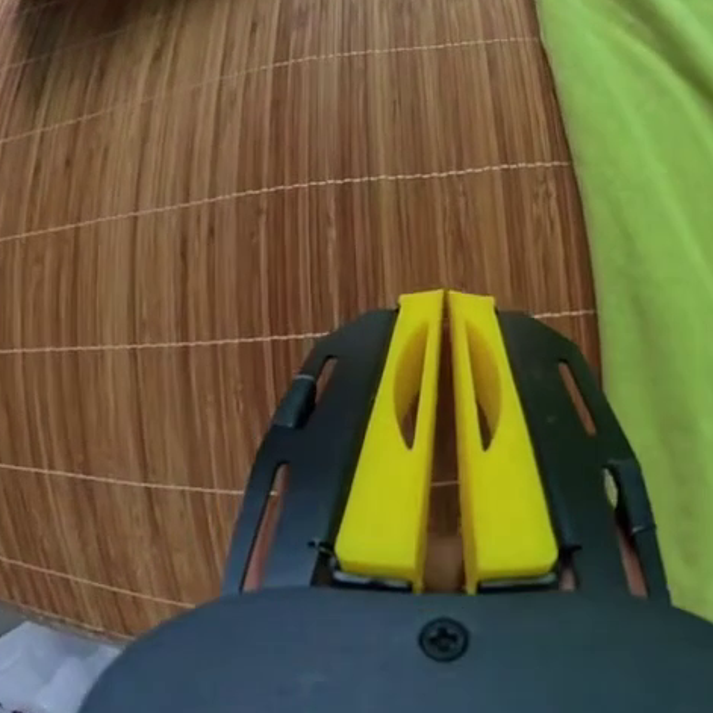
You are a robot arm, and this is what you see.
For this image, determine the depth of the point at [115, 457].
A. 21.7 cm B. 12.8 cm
A.
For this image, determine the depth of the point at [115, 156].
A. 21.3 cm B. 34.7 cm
A.
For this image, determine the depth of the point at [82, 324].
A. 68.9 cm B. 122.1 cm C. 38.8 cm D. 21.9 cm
D.
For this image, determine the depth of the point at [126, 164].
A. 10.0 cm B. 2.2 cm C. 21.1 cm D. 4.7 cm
C.
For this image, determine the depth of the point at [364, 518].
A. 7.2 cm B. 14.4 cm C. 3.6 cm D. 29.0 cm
A.
